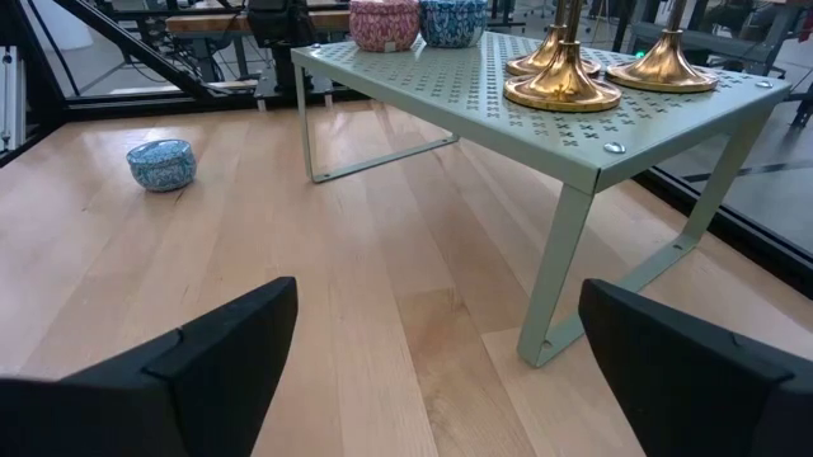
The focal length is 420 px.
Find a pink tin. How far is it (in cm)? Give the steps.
Pixel: (385, 27)
Edge pixels: (349, 26), (418, 26)
Apparent size = 418 − 349 = 69 px
True size ≈ 6.0 cm
Depth = focal length × true size ÷ apparent size = 420 × 6.0 ÷ 69 = 36.5 cm
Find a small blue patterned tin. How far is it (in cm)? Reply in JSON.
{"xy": [161, 159], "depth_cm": 41.6}
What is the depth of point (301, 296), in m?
0.300
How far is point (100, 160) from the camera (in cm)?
50.8
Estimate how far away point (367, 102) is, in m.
0.696
